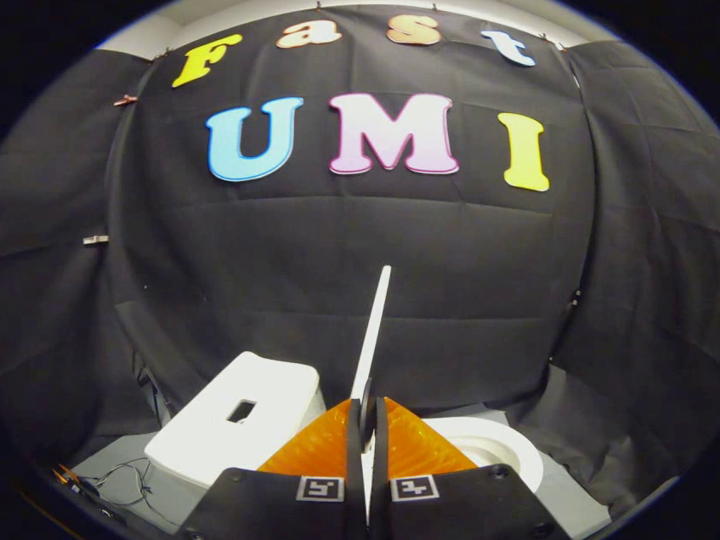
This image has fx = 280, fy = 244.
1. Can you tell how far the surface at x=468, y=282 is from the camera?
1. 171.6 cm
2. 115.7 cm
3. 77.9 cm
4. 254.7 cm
3. 77.9 cm
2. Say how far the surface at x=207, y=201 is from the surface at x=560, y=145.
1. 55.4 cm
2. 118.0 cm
2. 118.0 cm
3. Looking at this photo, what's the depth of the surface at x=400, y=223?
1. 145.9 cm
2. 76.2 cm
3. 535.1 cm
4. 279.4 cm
2. 76.2 cm
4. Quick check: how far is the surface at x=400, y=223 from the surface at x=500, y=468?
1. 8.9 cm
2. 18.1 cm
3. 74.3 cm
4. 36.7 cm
3. 74.3 cm
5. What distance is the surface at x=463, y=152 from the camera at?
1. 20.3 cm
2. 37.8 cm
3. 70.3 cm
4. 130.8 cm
3. 70.3 cm
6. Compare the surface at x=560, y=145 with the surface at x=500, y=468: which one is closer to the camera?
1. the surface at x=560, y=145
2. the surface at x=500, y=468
2. the surface at x=500, y=468
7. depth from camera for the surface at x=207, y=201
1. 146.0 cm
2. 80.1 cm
2. 80.1 cm
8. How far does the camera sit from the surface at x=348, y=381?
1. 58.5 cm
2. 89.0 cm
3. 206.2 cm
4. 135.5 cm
2. 89.0 cm
